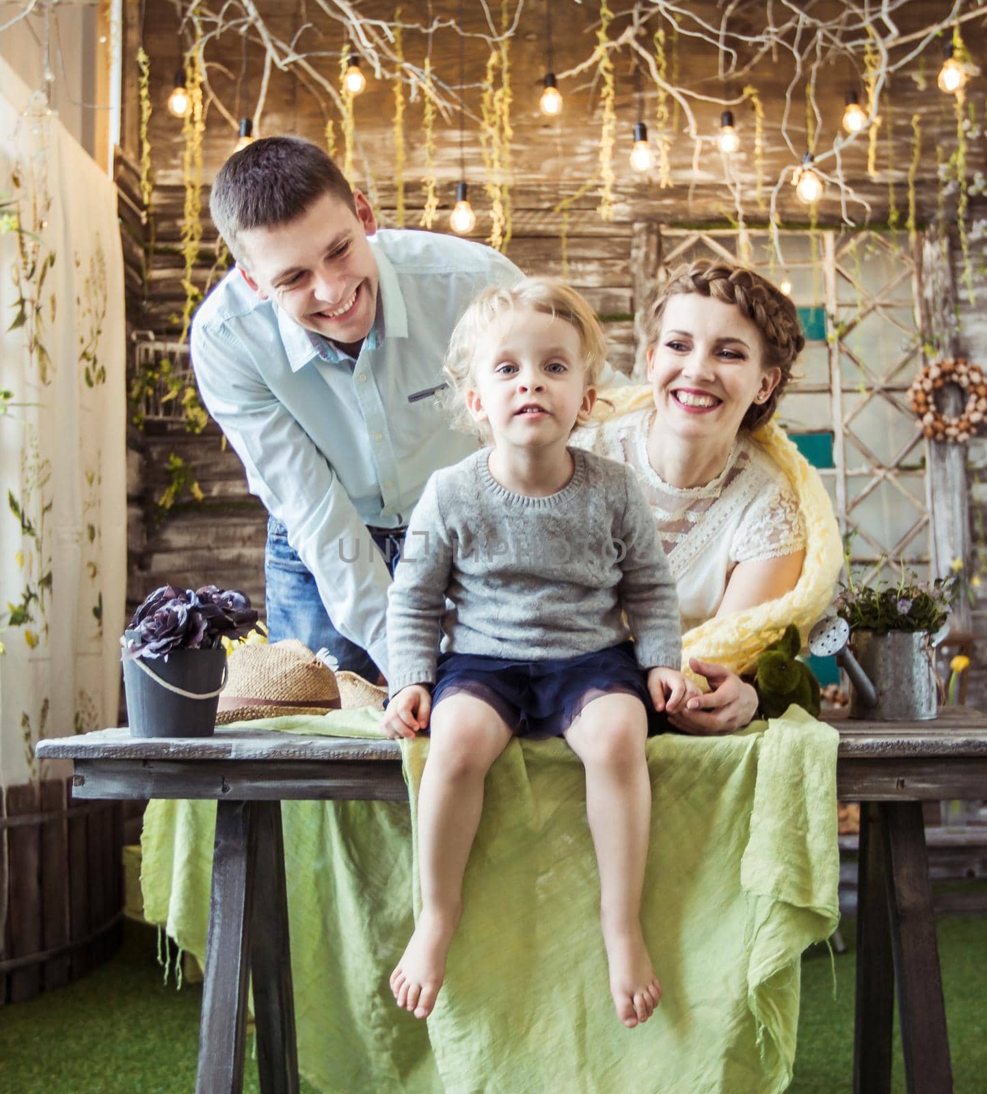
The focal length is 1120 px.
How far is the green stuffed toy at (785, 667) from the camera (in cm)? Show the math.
Endpoints: (786, 628), (786, 710)
Physical span ≈ 11.3 cm
Apparent span = 710 − 628 = 82 px
Distance = focal length × physical span / apparent span = 1120 × 11.3 / 82 = 154.3 cm
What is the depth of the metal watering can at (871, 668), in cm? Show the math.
Endpoints: (809, 635), (947, 635)
Physical span ≈ 20.3 cm
Apparent span = 947 − 809 = 138 px
Distance = focal length × physical span / apparent span = 1120 × 20.3 / 138 = 164.8 cm
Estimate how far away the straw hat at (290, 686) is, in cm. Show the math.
Endpoints: (217, 710), (386, 693)
Physical span ≈ 25.6 cm
Apparent span = √((386 − 217)² + (710 − 693)²) = 170 px
Distance = focal length × physical span / apparent span = 1120 × 25.6 / 170 = 168.7 cm
